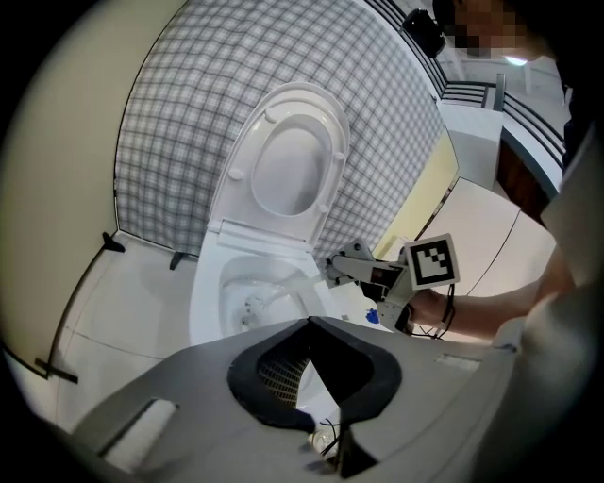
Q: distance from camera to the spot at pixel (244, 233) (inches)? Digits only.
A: 16.4
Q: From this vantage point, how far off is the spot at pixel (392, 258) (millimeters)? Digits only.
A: 1174
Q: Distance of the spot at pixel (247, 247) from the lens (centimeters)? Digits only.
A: 40.3
